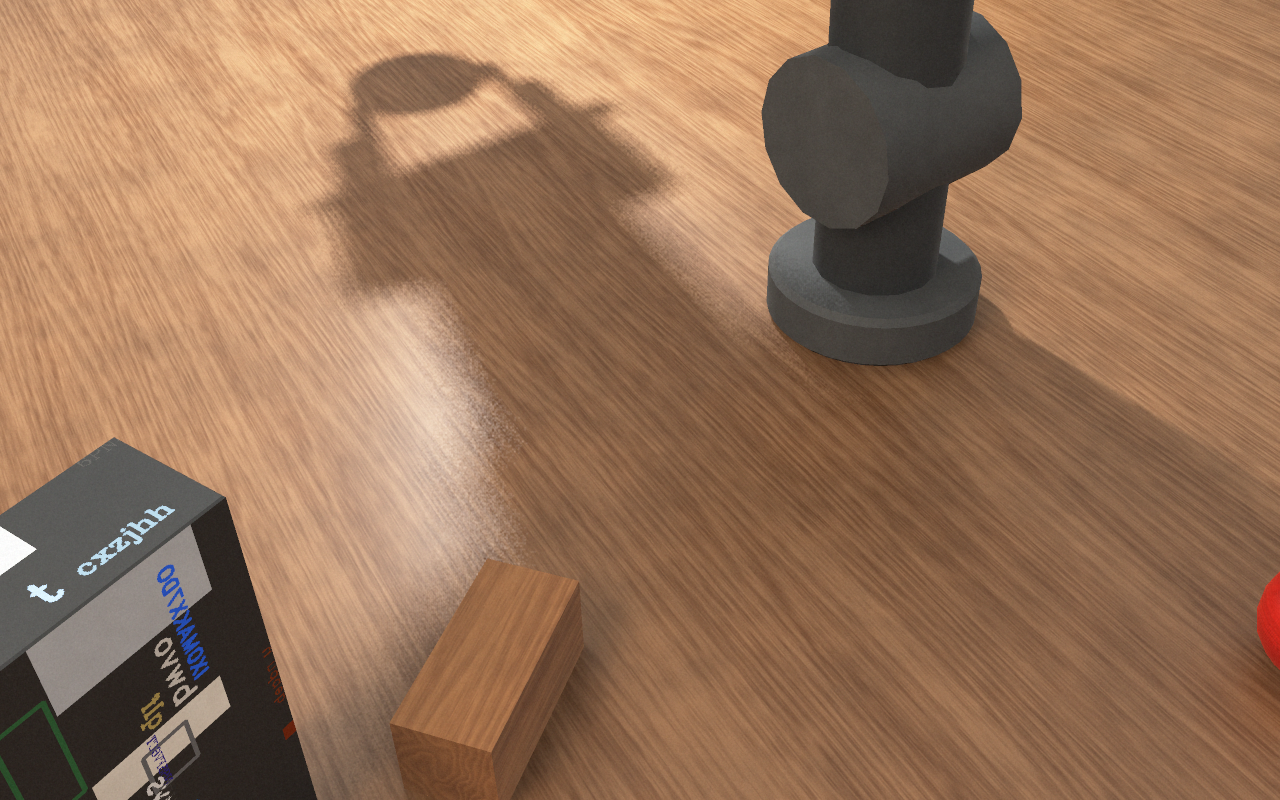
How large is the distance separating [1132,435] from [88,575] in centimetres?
55.9

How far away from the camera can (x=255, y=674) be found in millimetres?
478

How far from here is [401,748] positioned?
0.552 meters

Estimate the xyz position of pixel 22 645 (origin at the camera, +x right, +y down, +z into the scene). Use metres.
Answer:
(-0.180, 0.072, 0.384)

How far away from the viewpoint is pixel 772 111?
754 millimetres

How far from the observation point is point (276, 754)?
1.660 ft

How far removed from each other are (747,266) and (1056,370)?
21.2 centimetres

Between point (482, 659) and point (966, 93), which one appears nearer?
point (482, 659)

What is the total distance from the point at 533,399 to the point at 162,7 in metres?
0.705

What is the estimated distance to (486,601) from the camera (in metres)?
0.593

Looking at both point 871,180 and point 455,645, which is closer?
point 455,645

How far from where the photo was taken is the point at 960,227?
912 mm

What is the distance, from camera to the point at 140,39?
1183 mm

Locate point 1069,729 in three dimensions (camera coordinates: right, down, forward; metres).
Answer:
(0.192, 0.147, 0.588)

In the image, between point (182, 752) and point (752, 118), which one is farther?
point (752, 118)

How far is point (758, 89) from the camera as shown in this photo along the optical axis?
108.1cm

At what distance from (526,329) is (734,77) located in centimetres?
38.1

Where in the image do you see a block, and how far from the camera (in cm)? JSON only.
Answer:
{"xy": [489, 685], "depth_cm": 55.6}
